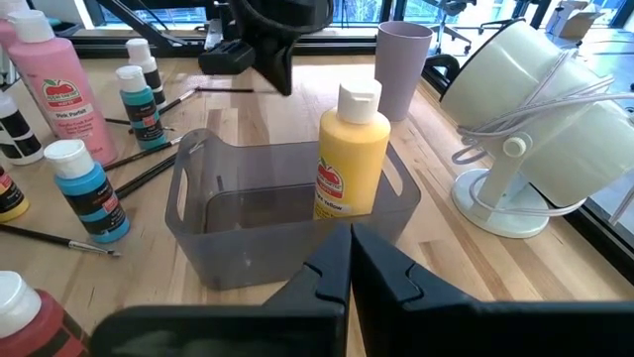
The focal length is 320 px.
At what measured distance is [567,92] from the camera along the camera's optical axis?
25.4cm

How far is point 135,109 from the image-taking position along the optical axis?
0.379 m

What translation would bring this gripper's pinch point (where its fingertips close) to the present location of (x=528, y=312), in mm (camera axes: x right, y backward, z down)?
(12, 74, -4)

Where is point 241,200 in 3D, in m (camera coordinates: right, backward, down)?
(-0.091, -0.354, 0.023)

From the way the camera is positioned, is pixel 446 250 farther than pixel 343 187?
Yes

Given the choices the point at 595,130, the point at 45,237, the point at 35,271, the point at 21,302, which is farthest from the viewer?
the point at 45,237

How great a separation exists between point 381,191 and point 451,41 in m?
3.889

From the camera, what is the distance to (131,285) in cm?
27.3

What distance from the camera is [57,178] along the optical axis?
25.2 cm

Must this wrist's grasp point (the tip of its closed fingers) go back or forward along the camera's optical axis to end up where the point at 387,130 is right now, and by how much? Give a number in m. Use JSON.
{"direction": "forward", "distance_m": 0.110}

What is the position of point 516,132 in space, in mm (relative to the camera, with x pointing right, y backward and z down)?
(163, -270, -40)

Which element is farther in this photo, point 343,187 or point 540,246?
point 540,246

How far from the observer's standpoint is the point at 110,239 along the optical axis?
0.982ft

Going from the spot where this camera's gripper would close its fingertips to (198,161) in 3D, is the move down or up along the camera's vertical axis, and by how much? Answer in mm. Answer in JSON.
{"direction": "up", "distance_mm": 37}

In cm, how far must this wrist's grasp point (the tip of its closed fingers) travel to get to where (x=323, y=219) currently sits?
12.9

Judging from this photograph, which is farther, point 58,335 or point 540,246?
point 540,246

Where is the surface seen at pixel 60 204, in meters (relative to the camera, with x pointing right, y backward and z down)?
(-0.277, -0.334, 0.026)

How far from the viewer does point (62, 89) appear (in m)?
0.318

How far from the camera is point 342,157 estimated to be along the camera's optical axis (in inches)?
8.56

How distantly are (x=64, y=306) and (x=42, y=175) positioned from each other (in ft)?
0.636

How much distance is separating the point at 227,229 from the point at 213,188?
55 mm

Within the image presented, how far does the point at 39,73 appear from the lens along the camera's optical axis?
303mm

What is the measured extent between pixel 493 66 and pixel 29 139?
0.499 metres

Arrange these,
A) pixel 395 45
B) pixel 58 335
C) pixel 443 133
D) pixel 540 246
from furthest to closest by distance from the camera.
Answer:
pixel 443 133 → pixel 395 45 → pixel 540 246 → pixel 58 335

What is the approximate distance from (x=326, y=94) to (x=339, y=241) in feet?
1.660

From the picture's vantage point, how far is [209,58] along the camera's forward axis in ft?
1.047

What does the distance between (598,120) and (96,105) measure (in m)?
0.486
